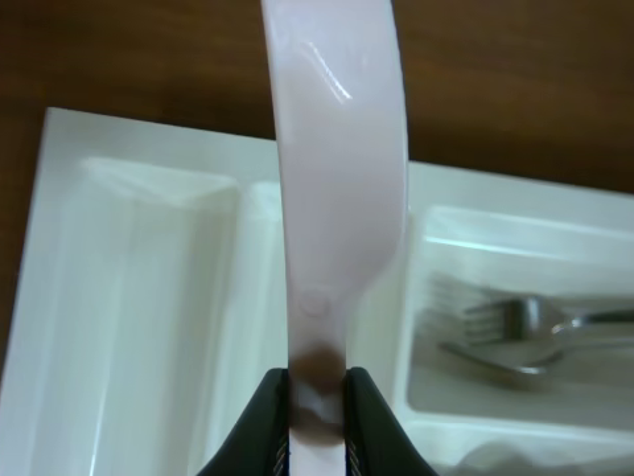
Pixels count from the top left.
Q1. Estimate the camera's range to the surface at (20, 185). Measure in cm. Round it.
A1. Around 24 centimetres

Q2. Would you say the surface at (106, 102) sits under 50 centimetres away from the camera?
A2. Yes

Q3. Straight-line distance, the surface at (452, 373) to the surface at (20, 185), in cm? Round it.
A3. Around 26 centimetres

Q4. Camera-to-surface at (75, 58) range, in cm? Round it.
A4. Around 25 centimetres

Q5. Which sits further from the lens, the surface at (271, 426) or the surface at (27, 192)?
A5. The surface at (27, 192)

